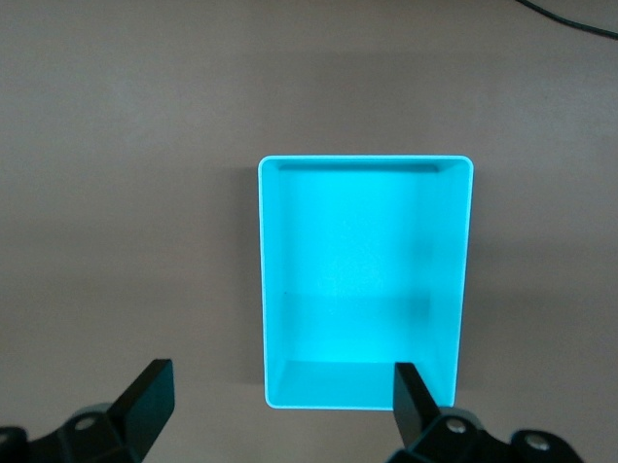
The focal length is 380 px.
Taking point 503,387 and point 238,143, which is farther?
point 503,387

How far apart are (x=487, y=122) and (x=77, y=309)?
0.657 meters

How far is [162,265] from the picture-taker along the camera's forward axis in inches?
21.97

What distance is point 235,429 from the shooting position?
60.2 cm

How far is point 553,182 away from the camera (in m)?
0.506

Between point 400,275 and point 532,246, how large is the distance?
18.9 cm

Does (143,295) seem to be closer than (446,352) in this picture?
No

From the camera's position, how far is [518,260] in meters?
0.528

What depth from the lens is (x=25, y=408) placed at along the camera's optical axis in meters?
0.615

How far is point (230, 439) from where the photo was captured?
60.6 cm

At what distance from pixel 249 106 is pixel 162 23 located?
156mm

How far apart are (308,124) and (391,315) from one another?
296mm

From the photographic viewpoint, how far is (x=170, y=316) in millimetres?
572

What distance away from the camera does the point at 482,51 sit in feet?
1.581

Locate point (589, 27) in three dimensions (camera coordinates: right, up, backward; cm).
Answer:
(35.3, 25.7, -47.0)

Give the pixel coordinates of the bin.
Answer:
[366,164]

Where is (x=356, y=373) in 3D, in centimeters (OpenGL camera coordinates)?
(6.8, -20.4, -53.5)
